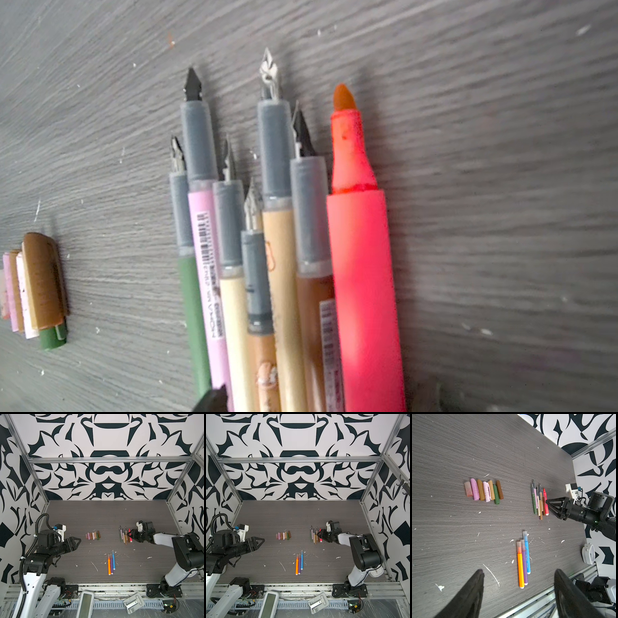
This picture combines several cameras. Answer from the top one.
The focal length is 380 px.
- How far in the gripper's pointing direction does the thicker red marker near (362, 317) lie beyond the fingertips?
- ~0.007 metres
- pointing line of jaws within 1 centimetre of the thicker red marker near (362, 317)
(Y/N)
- N
